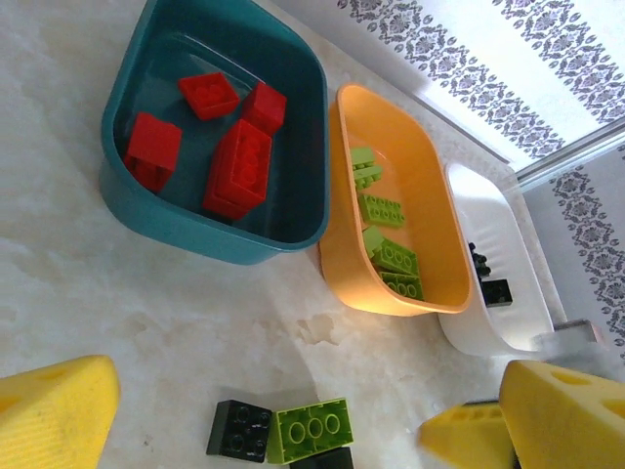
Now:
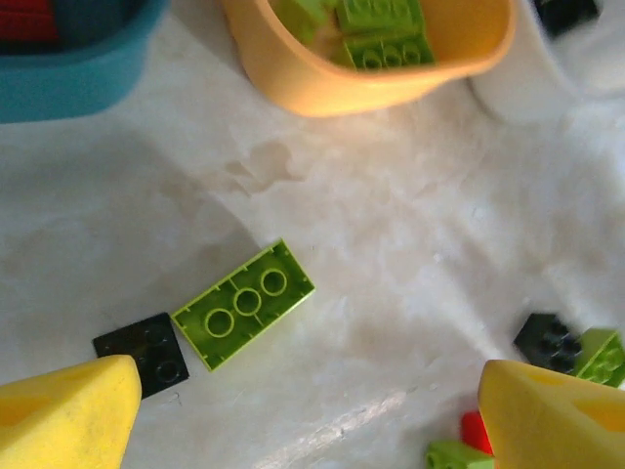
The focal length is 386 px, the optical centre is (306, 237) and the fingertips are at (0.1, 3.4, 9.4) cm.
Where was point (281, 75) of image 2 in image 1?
[351, 279]
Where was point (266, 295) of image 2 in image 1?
[326, 429]
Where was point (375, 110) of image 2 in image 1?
[382, 315]
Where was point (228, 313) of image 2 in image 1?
[303, 429]
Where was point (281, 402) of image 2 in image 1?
out of view
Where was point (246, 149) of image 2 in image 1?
[310, 315]
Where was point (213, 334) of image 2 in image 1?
[291, 438]
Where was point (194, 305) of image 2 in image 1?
[289, 412]
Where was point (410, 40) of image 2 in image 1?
[411, 283]
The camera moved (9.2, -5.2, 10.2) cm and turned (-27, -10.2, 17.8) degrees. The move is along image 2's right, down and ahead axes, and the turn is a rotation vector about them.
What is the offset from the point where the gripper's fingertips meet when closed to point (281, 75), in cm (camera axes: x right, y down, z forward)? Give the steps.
Same point in image 1: (351, 279)
Lens distortion: small
With the camera's turn undone = (351, 279) rotated by (27, 10.2, -17.8) degrees = (411, 61)
Shift in x = 411 - 281 = 130 px
Pixels from centre = 411 - 306 = 105 px
Depth = (focal length * move right - pixels from centre * move ahead) / shift = (386 * 9.2 - 105 * 10.2) / 130 = (3551.2 - 1071) / 130 = 2480.2 / 130 = 19.1 cm
Right of the camera = (x - centre x) * depth / focal length = (281 - 306) * 19.1 / 386 = -1.2 cm
Down from the camera = (y - centre y) * depth / focal length = (75 - 237) * 19.1 / 386 = -8.0 cm
Offset = (right, down, depth) - fingertips = (-1.2, -8.0, 19.1) - (0.1, 3.4, 9.4) = (-1.3, -11.4, 9.7) cm
Would closing now pinch that exact spot? no
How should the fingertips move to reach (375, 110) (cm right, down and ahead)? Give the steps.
Same point in image 1: (382, 315)
Lens distortion: small
With the camera's turn undone = (382, 315) rotated by (27, 10.2, -17.8) degrees = (453, 89)
Shift in x = 453 - 375 = 78 px
Pixels from centre = 453 - 306 = 147 px
Depth = (focal length * move right - pixels from centre * move ahead) / shift = (386 * 9.2 - 147 * 10.2) / 78 = (3551.2 - 1499.4) / 78 = 2051.8 / 78 = 26.3 cm
Right of the camera = (x - centre x) * depth / focal length = (375 - 306) * 26.3 / 386 = 4.7 cm
Down from the camera = (y - centre y) * depth / focal length = (110 - 237) * 26.3 / 386 = -8.7 cm
Offset = (right, down, depth) - fingertips = (4.7, -8.7, 26.3) - (0.1, 3.4, 9.4) = (4.6, -12.1, 16.9) cm
Would closing now pinch that exact spot? no
